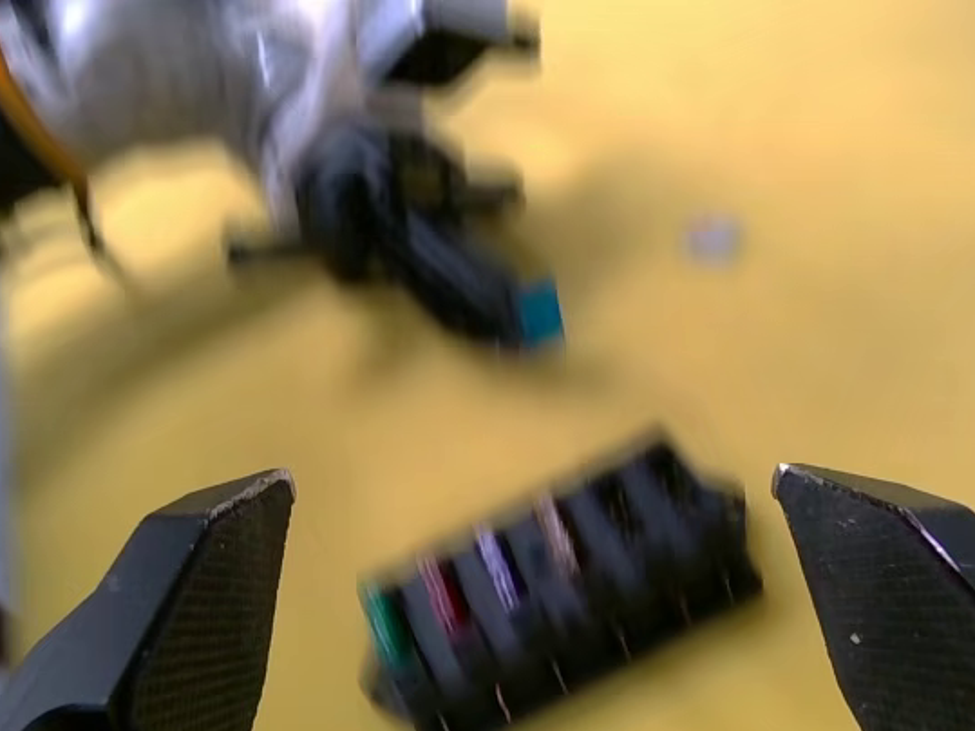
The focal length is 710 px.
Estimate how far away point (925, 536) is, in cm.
7.2
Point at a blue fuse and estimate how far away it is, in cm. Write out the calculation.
Location: (541, 324)
Edge pixels: (534, 284), (545, 342)
Span in the image = sqrt((545 - 534)^2 + (342 - 284)^2) = 59 px
Real span ≈ 1.9 cm
Depth = focal length * real span / span in the image = 710 * 1.9 / 59 = 22.9 cm
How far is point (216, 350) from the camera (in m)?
0.289
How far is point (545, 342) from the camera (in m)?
0.230
